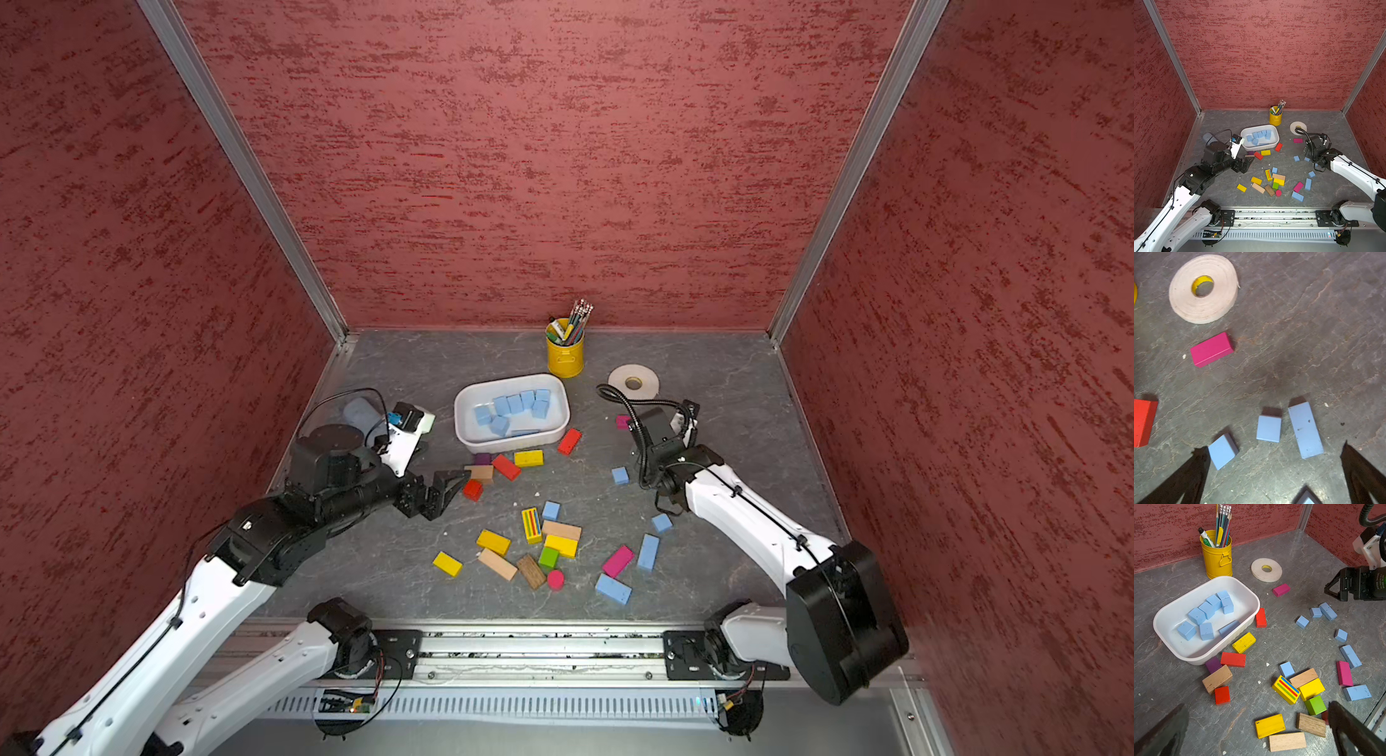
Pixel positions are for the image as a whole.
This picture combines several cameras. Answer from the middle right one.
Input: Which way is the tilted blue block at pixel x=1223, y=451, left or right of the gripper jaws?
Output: left
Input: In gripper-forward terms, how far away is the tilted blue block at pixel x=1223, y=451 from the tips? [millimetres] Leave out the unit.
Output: 60
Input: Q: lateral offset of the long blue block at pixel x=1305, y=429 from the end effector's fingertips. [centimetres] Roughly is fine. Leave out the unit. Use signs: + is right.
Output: 4
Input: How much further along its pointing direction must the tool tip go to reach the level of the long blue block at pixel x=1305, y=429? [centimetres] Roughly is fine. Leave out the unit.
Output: 7
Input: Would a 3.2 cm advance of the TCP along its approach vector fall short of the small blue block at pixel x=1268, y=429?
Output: yes
